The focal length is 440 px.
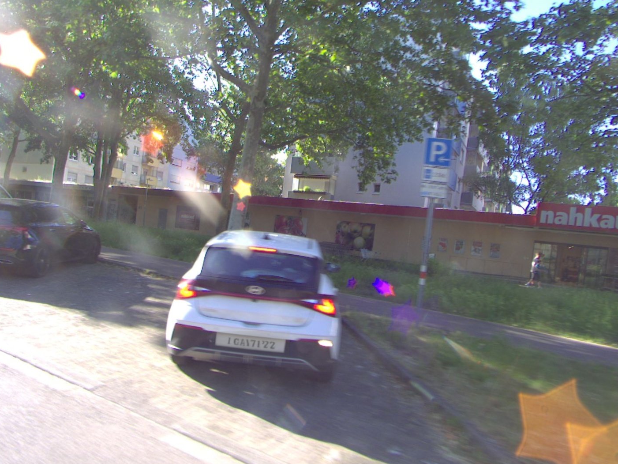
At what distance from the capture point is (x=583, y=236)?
2577 centimetres

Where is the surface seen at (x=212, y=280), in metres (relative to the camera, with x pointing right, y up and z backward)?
(-0.93, -0.45, -4.14)

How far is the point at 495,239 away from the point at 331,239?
11.3 metres

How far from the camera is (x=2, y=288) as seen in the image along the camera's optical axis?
7262 mm

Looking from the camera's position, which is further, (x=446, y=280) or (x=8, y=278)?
(x=446, y=280)

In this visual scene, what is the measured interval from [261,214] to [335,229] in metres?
6.84

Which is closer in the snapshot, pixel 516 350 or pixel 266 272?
pixel 266 272

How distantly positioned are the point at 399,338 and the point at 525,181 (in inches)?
1542

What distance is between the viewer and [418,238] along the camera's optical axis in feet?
98.8

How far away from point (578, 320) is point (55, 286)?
394 inches

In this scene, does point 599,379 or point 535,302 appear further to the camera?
point 535,302

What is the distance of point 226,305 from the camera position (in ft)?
13.5

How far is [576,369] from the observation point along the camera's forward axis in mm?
5653

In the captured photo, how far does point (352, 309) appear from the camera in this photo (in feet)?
27.4

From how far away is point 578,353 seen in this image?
6753mm

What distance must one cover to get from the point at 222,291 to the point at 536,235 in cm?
2705

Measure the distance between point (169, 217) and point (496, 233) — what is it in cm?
2842

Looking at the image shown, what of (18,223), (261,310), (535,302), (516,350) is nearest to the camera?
(261,310)

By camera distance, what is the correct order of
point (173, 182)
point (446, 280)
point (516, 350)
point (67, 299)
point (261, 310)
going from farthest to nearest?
point (173, 182) → point (446, 280) → point (67, 299) → point (516, 350) → point (261, 310)

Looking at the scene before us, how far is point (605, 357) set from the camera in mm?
6694

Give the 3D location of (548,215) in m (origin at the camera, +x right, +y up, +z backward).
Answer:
(13.30, 0.85, -24.69)

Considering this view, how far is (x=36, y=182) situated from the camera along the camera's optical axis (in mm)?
48124

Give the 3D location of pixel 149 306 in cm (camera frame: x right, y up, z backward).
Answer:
(-269, -121, -723)
